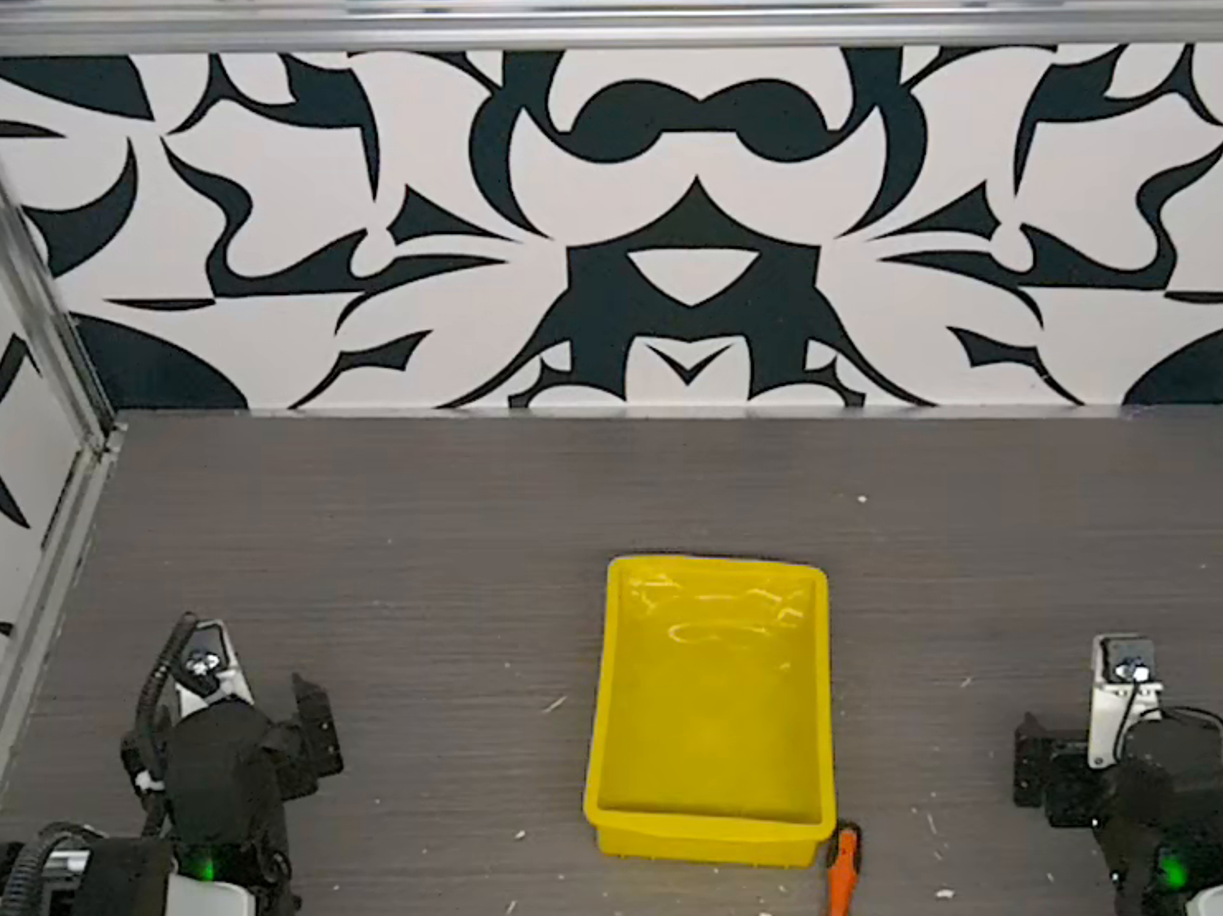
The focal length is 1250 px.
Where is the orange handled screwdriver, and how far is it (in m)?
(845, 842), 0.927 m
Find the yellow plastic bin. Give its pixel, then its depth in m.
(710, 735), 1.018 m
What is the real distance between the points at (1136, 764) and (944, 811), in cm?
22.7
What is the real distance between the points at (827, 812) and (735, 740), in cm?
14.8
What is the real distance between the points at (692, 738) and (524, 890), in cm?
18.7
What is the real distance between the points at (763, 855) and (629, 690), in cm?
18.8
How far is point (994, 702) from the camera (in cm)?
106.6
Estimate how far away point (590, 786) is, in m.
0.895
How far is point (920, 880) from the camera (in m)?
0.929
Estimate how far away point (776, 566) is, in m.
1.030
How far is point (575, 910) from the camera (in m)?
0.916
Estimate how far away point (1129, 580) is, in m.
1.137
